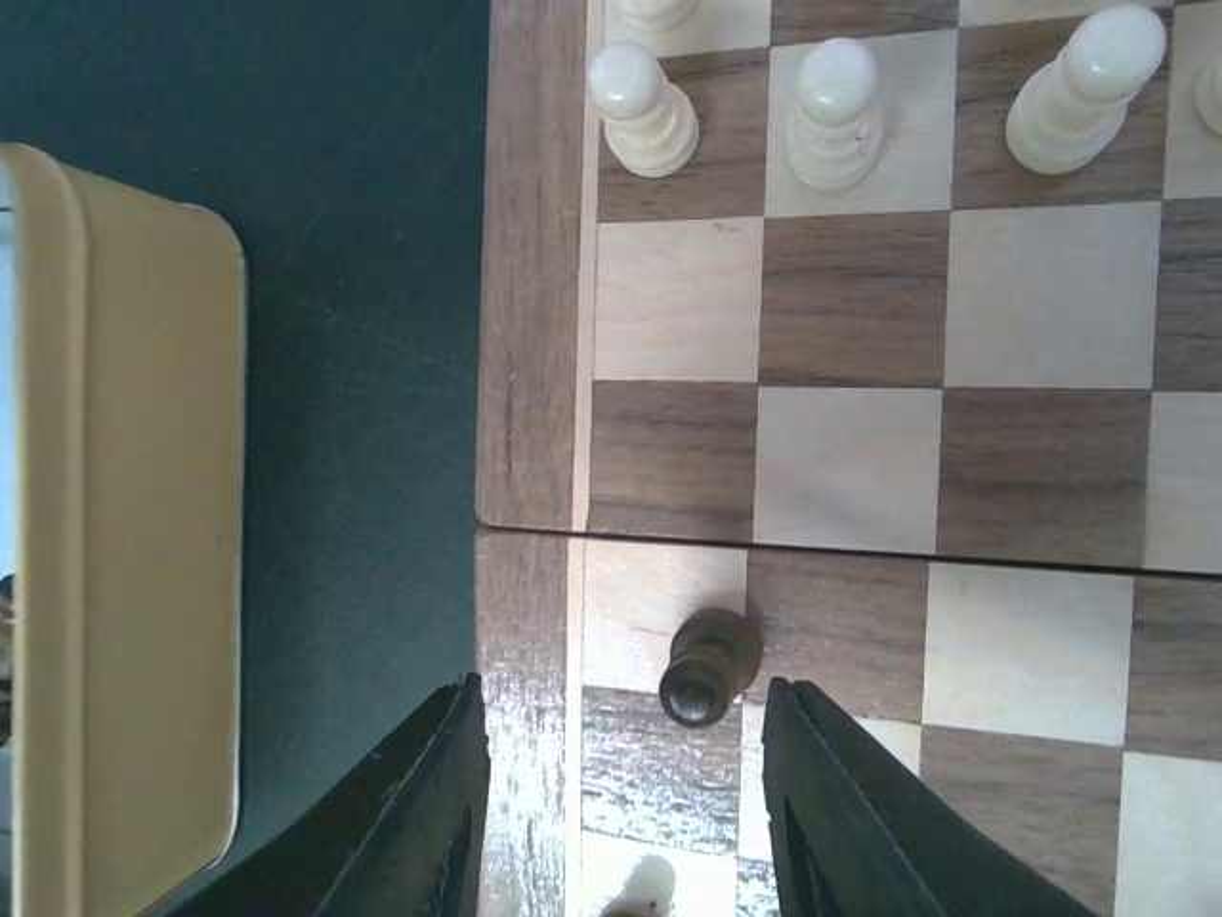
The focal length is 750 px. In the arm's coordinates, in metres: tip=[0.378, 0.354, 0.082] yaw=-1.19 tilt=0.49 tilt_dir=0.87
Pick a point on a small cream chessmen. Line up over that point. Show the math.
Small cream chessmen: pixel (646, 113)
Where the gripper would land: (655, 676)
Gap right in the picture ≈ -0.002 m
Gap up in the picture ≈ 0.087 m
Picture right, in the arm's axes = (cos(yaw), sin(yaw)) = (cos(-1.19), sin(-1.19)) = (0.372, -0.928)
Picture up, in the arm's axes = (-sin(yaw), cos(yaw)) = (0.928, 0.372)
Move = gap right · picture right + gap up · picture up = -0.002 · (0.372, -0.928) + 0.087 · (0.928, 0.372) = (0.080, 0.034) m
Goal = tip + move = (0.378, 0.354) + (0.080, 0.034) = (0.458, 0.388) m
Distance to move = √(0.080² + 0.034²) = 0.087 m
Already lined up (within 0.02 m)? 0.087 ≥ 0.02, so no
